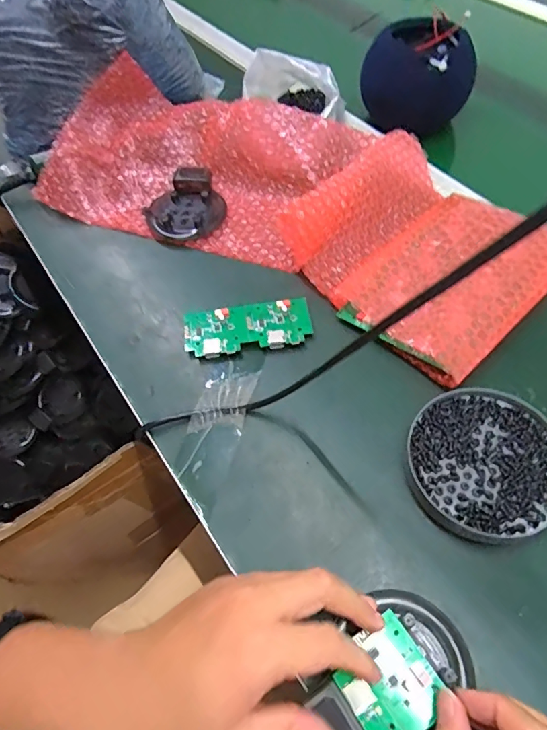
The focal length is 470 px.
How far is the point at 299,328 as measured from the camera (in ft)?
1.41

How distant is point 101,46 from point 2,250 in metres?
0.42

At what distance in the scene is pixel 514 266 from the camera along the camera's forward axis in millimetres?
422

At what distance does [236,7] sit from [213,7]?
7.4cm

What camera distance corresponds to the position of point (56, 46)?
1.742 ft

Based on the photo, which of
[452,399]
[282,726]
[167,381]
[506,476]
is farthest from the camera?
[167,381]

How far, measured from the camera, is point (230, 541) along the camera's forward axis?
337mm

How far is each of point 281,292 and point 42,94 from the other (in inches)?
14.89

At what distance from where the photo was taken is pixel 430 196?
1.707 feet

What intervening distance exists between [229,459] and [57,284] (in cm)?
27.7

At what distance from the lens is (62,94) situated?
0.55 meters

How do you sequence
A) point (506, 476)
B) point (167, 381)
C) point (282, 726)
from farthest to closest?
point (167, 381) → point (506, 476) → point (282, 726)

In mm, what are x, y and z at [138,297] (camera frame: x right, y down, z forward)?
(-137, -68, 474)

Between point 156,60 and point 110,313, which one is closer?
point 110,313

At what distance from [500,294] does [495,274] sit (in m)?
0.02

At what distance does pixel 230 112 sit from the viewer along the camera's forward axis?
53.1 cm

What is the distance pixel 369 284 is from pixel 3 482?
68.9cm

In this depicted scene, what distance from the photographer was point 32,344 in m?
0.81

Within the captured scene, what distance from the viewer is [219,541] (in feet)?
1.11

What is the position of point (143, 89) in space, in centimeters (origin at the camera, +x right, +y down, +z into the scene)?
(-15.5, -32.8, 56.5)

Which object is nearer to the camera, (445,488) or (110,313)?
(445,488)

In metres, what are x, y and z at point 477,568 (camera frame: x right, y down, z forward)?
(0.140, 0.139, 0.314)

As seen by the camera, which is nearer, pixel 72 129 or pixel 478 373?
pixel 478 373
